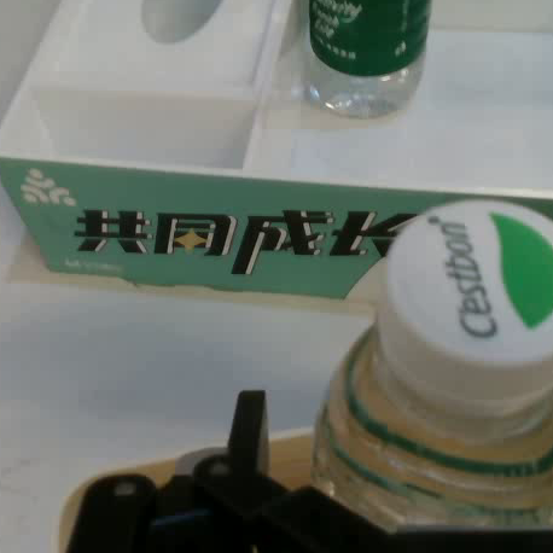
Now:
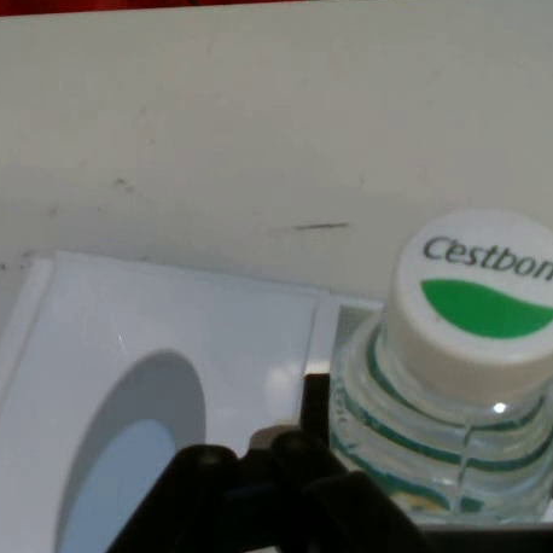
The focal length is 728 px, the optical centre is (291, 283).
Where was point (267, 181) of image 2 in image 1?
out of view
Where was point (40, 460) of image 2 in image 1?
out of view
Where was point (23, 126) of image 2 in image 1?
out of view
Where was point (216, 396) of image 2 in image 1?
out of view
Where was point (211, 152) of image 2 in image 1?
out of view
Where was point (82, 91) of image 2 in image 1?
out of view
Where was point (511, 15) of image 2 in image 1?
out of view
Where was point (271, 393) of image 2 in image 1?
out of view
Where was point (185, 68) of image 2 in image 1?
out of view
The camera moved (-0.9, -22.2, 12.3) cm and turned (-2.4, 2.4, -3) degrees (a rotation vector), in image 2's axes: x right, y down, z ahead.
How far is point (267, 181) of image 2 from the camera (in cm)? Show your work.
Same point in image 1: out of view, so can't triangulate
Depth by eye ≈ 37.9 cm
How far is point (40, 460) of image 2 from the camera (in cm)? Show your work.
Same point in image 1: out of view, so can't triangulate
Depth by eye ≈ 22.4 cm
